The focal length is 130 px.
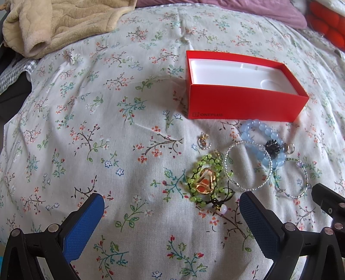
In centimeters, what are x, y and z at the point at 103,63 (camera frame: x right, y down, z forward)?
(-15.8, -18.6, 30.2)

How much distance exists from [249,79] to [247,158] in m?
0.124

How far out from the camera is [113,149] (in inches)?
7.62

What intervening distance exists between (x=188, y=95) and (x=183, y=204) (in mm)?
141

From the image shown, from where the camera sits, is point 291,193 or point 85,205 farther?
point 291,193

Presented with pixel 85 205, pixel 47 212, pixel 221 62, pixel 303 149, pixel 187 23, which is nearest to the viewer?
pixel 85 205

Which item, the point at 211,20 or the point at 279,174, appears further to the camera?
the point at 211,20

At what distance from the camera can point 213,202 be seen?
0.525 feet

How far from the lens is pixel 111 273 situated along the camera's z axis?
119 millimetres

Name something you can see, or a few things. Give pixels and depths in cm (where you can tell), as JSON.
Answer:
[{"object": "open red box", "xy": [243, 103], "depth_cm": 18.3}, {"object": "green bead bracelet", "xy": [205, 178]}, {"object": "clear bead bracelet", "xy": [248, 166]}, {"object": "small charm", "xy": [204, 141], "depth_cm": 19.7}, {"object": "crumpled beige blanket", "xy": [64, 23]}]

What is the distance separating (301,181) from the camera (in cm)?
16.0

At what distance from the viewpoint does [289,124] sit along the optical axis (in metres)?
0.205

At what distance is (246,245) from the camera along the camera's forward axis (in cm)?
12.5

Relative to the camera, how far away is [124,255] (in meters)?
0.130

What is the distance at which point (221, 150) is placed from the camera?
7.47 inches

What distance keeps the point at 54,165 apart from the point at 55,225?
0.178m

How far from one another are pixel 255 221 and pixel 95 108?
0.860 ft

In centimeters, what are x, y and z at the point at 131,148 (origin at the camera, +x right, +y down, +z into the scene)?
(-5.1, 0.4, 19.3)
